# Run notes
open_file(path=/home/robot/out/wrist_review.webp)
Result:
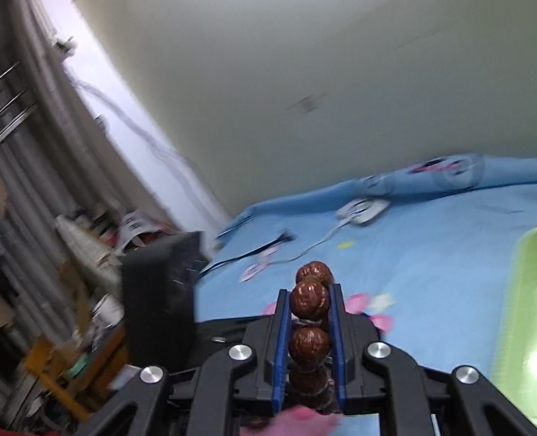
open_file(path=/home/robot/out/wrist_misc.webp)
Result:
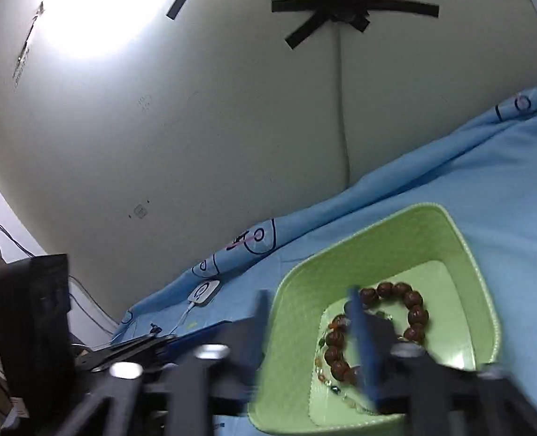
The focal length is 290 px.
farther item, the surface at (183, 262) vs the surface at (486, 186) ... The surface at (183, 262)
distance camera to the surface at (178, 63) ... 36.8 centimeters
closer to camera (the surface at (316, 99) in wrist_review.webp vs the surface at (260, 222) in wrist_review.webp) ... The surface at (316, 99) in wrist_review.webp
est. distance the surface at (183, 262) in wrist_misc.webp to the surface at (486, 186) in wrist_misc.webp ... 56.0 centimeters
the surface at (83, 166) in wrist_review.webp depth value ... 109.9 centimeters
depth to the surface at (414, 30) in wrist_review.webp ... 26.8 centimeters
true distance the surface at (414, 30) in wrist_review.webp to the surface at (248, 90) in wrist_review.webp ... 33.5 centimeters
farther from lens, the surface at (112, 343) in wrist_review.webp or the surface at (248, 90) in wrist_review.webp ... The surface at (112, 343) in wrist_review.webp
